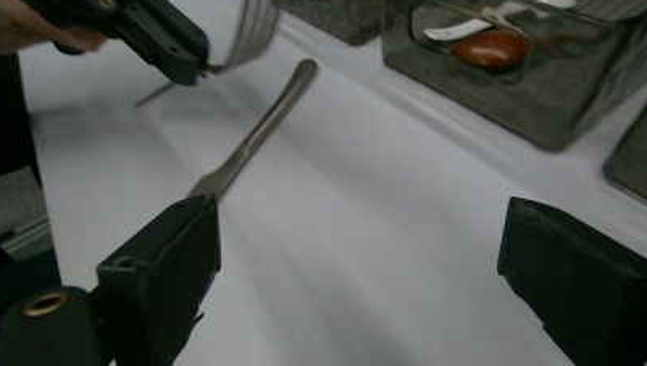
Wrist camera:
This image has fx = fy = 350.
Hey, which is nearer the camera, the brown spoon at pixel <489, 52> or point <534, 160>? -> point <534, 160>
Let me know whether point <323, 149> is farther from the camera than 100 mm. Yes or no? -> Yes
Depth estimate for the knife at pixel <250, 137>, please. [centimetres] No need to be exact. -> 24
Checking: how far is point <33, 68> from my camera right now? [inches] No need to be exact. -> 14
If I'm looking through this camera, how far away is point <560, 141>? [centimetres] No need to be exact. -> 19
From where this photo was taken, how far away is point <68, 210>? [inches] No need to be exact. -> 9
